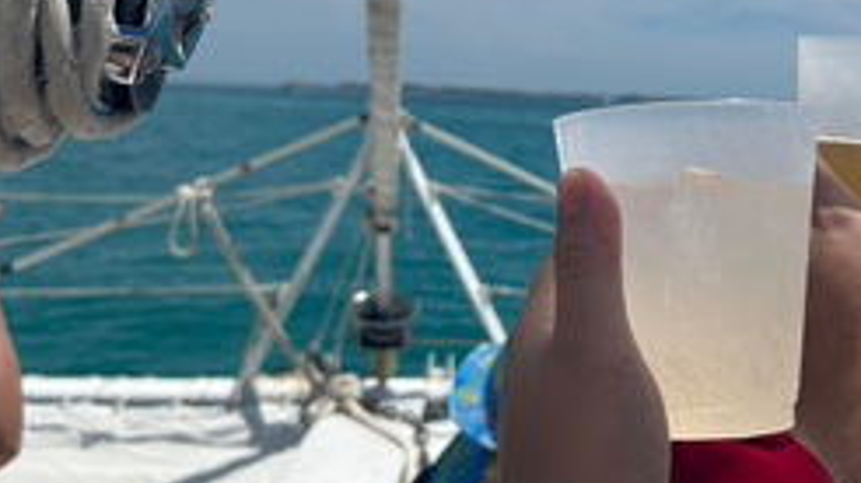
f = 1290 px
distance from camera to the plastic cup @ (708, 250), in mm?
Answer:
400 mm
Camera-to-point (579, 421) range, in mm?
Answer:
374 mm
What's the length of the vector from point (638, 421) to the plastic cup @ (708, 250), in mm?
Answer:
57 mm
